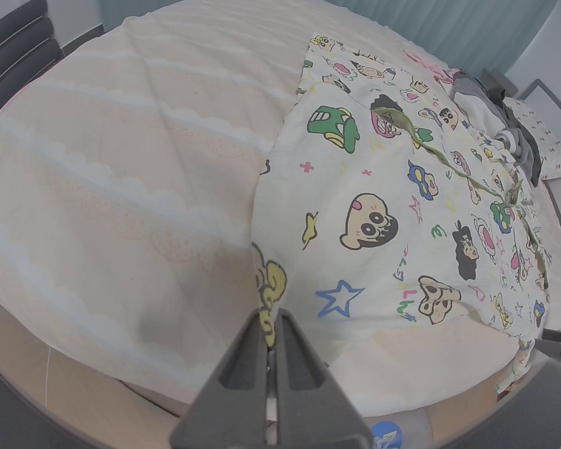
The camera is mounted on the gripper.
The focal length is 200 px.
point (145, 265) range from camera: 0.091 m
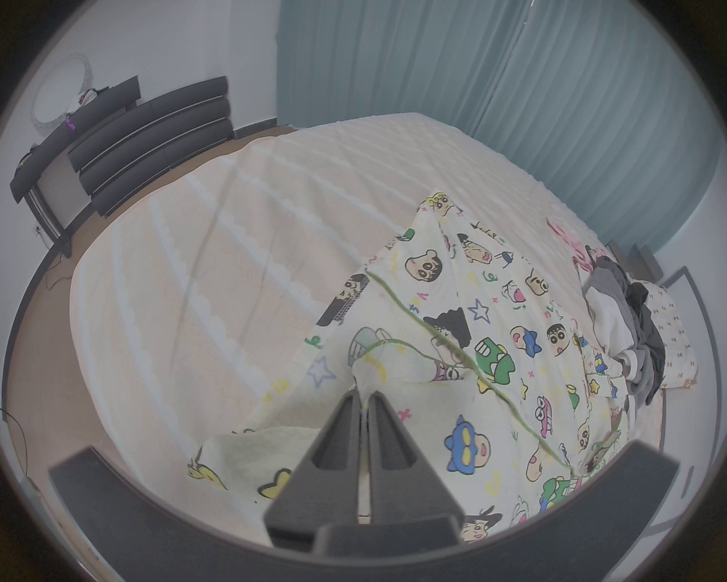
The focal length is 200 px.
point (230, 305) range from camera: 0.155 m
